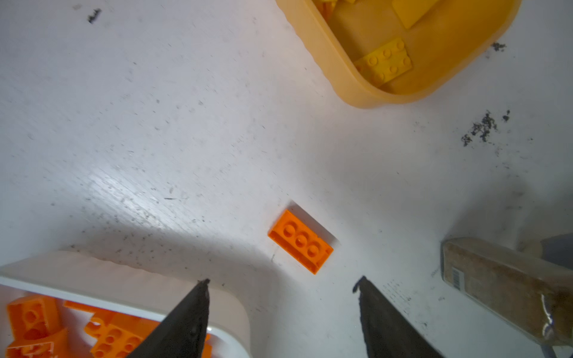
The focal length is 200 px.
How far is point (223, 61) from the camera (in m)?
0.203
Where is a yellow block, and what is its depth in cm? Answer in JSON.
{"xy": [386, 62], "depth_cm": 20.3}
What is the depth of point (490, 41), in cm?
15.5
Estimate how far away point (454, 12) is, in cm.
20.0
